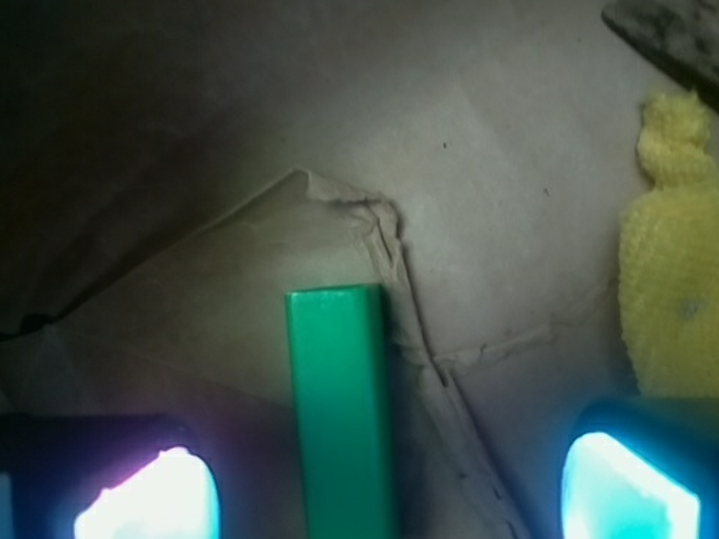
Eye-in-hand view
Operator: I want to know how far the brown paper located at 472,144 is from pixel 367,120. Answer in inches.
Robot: I'd say 1.0 inches.
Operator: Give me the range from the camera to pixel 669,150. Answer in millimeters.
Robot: Close to 94 millimeters.
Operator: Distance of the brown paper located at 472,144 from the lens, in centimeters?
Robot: 10.6 centimeters from the camera.
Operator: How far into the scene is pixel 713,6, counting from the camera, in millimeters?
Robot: Around 85 millimeters.
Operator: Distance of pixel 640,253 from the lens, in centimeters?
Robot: 8.4 centimeters from the camera.
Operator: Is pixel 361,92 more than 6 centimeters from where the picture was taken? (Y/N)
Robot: Y
